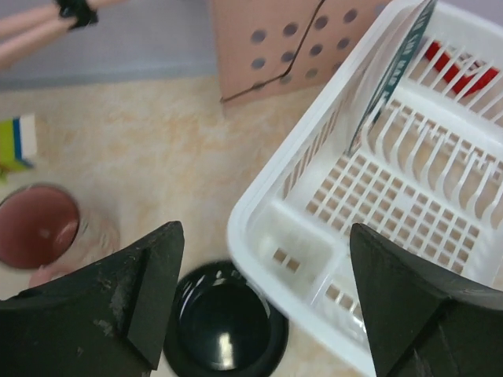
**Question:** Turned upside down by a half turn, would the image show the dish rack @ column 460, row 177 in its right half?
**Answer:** No

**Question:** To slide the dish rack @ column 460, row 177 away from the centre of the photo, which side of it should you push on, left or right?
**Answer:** Left

